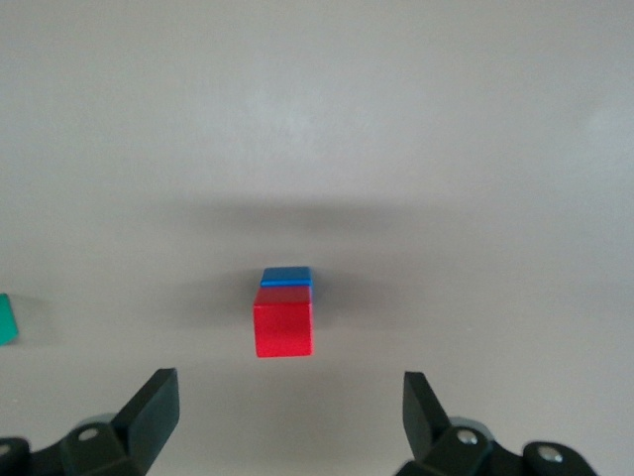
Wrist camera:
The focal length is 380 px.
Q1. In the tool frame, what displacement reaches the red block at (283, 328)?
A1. Left: 18 millimeters, down: 35 millimeters and forward: 160 millimeters.

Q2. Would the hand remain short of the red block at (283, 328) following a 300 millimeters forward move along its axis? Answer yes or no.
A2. No.

